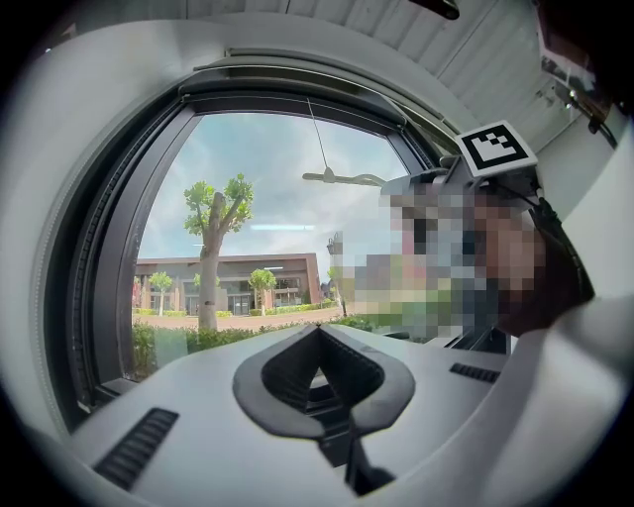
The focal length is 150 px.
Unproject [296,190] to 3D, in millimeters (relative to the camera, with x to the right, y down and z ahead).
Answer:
(-48, -145, 338)

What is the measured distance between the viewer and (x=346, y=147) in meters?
0.438

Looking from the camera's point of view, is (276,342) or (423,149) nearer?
(276,342)

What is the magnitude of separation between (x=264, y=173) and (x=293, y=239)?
0.603ft

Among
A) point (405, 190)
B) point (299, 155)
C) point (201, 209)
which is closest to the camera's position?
point (405, 190)

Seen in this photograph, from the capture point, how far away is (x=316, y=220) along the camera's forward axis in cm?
32.8

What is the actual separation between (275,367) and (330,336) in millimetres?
38

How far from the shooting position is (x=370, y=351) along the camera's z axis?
0.215 feet

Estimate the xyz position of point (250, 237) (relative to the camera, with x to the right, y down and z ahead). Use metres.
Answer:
(-0.135, -0.029, 0.286)

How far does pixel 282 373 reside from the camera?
65 millimetres

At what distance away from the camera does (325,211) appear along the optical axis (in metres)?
0.341

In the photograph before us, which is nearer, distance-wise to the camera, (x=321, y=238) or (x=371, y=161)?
(x=321, y=238)

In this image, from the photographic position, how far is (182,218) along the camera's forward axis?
25.0 cm

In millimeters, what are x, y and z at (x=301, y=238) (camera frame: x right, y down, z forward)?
(-33, -28, 311)

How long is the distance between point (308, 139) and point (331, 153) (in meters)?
0.088

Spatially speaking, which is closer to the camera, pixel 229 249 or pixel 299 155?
pixel 229 249

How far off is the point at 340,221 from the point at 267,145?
300 millimetres

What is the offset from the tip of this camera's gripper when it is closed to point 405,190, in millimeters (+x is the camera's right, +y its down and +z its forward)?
(103, -130, 55)

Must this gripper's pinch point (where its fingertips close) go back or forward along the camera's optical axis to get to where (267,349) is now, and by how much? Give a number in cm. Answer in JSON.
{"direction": "back", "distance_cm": 4.1}

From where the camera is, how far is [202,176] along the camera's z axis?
0.285 m

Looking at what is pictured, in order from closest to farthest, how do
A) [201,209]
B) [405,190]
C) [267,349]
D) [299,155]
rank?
[267,349] → [405,190] → [201,209] → [299,155]

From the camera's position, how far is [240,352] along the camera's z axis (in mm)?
65

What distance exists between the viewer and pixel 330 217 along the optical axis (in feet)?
1.115

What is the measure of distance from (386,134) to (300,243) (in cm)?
62.1

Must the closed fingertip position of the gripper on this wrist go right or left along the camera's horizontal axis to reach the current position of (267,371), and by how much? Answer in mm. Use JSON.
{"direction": "left", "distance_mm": 31}

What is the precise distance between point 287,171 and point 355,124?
372 mm

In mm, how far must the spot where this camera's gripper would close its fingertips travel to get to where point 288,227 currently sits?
235
